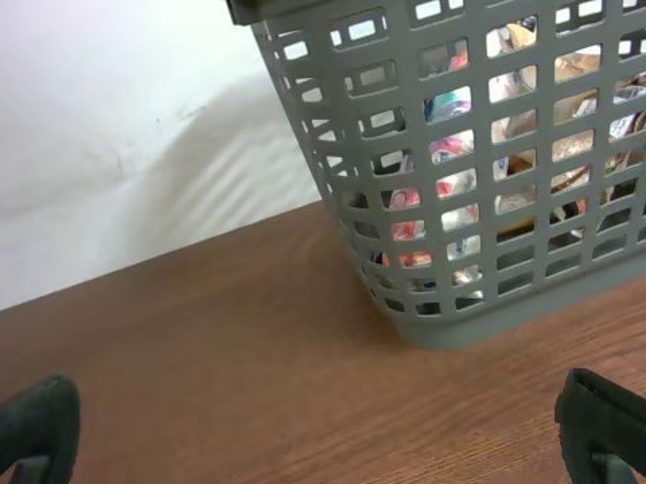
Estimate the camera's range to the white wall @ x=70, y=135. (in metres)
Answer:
About 0.539 m.
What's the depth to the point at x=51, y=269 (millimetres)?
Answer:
The point at x=51, y=269 sits about 609 mm away.
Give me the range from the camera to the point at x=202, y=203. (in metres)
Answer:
It's about 0.610 m away.
